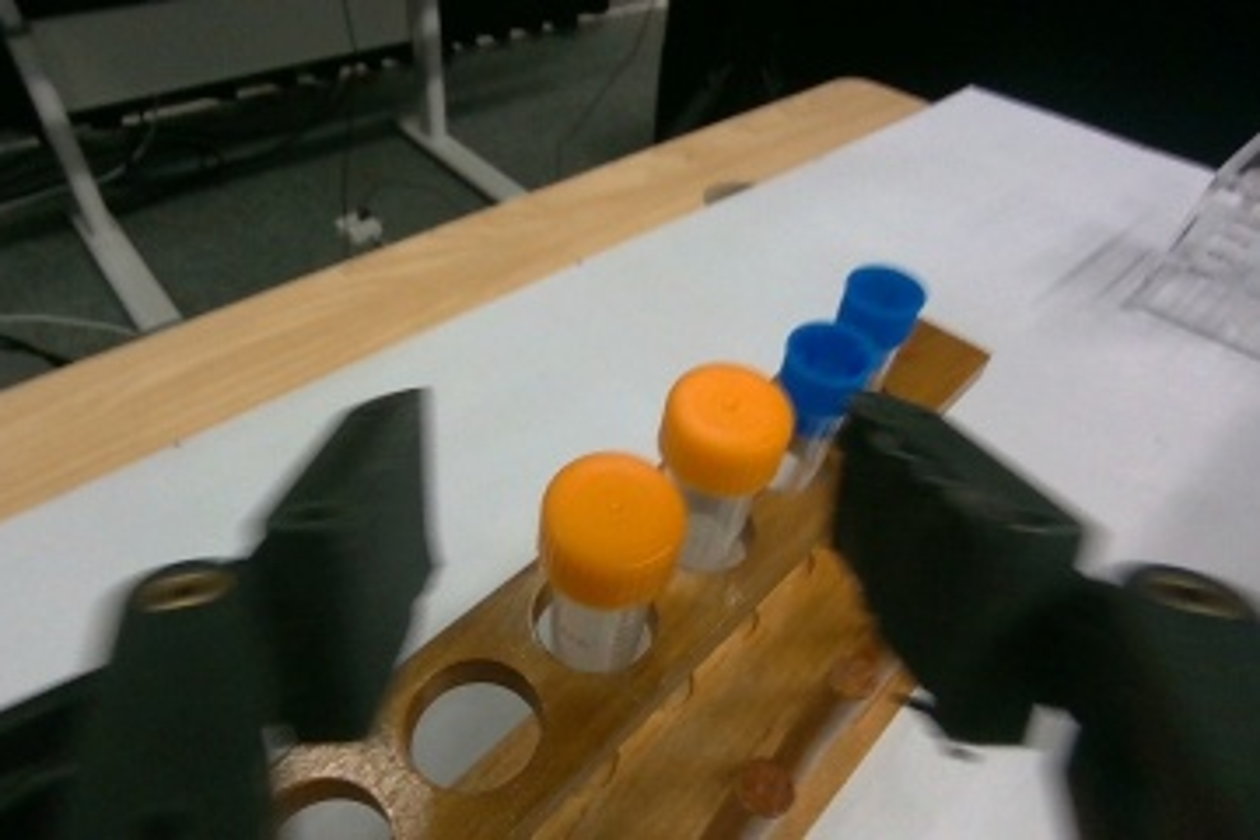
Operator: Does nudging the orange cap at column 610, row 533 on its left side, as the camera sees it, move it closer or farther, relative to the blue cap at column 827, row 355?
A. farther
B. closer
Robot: B. closer
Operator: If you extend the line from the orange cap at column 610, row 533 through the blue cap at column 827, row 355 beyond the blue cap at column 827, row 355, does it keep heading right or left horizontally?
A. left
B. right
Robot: B. right
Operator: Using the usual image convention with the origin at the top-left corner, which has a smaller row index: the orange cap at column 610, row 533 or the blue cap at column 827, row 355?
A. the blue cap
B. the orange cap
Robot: A. the blue cap
